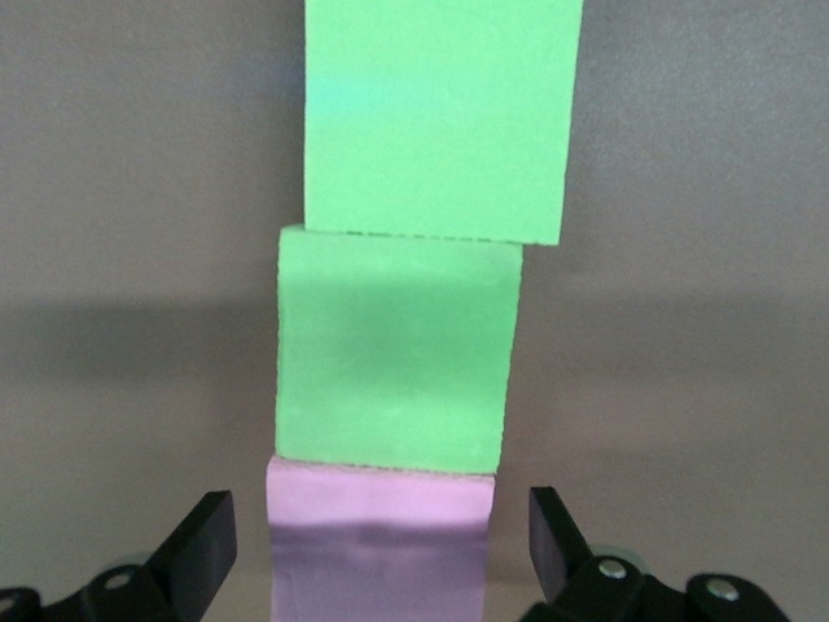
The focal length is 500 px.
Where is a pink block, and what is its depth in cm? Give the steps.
Location: (378, 546)
Edges: (271, 539), (487, 539)
Span in the image = 487 − 271 = 216 px
True span ≈ 6.3 cm
Depth = focal length × true span / span in the image = 500 × 6.3 / 216 = 14.6 cm
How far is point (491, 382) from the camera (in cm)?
13.7
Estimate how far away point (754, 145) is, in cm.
17.0
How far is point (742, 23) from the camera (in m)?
0.161
